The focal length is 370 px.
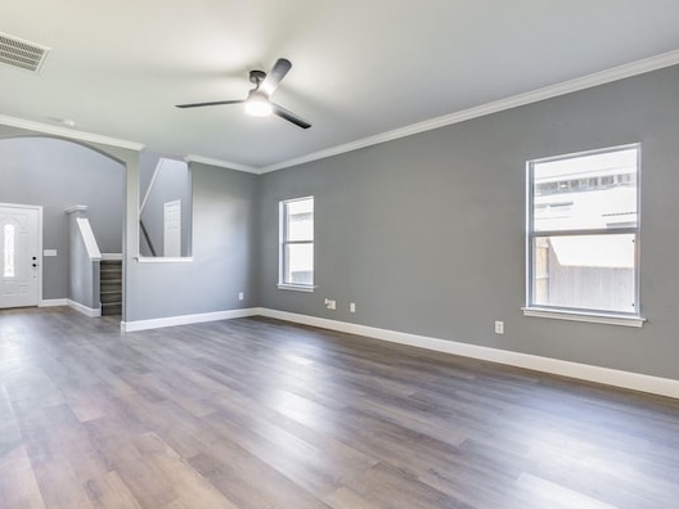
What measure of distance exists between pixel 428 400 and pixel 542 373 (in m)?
1.37

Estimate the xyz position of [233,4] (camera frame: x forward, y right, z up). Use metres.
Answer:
(2.32, -0.67, 1.57)

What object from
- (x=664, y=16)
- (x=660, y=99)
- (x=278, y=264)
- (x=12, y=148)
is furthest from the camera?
(x=12, y=148)

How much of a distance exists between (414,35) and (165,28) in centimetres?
175

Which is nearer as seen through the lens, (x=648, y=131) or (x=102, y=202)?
(x=648, y=131)

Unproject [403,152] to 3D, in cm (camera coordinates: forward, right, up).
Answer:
(460, 79, 127)

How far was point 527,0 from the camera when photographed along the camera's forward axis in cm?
231

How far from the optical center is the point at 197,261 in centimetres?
587

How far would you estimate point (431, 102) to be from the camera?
377cm

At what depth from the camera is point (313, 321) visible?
18.5 feet

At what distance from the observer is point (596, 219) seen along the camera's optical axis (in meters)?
3.27

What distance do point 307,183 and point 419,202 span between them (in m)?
2.05

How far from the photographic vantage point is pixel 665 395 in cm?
286

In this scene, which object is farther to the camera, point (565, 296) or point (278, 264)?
point (278, 264)

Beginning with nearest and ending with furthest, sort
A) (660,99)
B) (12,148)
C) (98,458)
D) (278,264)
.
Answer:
(98,458) < (660,99) < (278,264) < (12,148)

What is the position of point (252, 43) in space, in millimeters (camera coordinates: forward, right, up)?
(2706, -639, 1550)

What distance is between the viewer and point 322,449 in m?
2.04

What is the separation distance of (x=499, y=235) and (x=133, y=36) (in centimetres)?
359

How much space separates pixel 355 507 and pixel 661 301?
2917 millimetres

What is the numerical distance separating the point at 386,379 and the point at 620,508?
71.0 inches

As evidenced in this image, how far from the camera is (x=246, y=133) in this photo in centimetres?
467

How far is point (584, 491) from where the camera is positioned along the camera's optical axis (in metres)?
1.70
